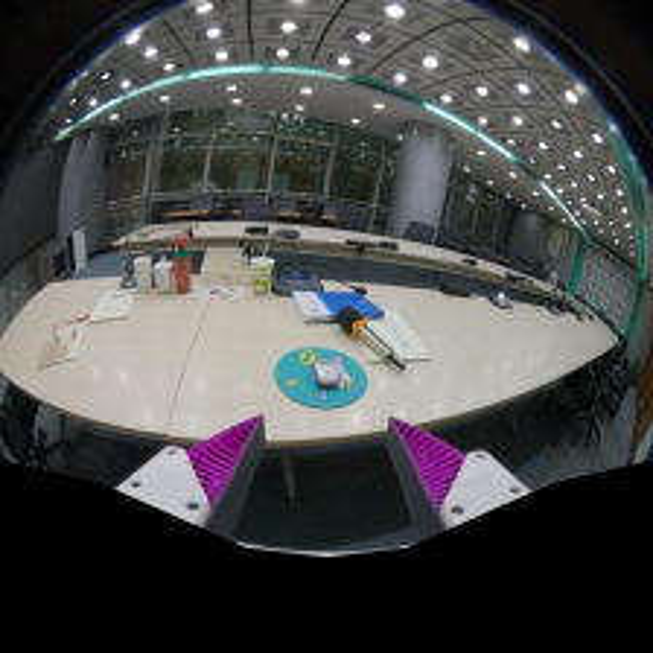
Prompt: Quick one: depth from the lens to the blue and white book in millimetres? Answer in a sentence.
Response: The blue and white book sits about 881 millimeters away.

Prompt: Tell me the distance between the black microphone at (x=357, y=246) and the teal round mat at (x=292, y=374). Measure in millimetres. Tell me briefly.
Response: Estimated: 1748 millimeters.

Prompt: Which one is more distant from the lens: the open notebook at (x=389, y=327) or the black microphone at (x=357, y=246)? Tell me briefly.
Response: The black microphone, I'd say.

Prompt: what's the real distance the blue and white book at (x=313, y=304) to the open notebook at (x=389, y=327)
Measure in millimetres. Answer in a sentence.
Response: That's roughly 272 millimeters.

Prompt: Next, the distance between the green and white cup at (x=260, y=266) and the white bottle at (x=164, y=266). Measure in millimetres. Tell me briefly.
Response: Around 381 millimeters.

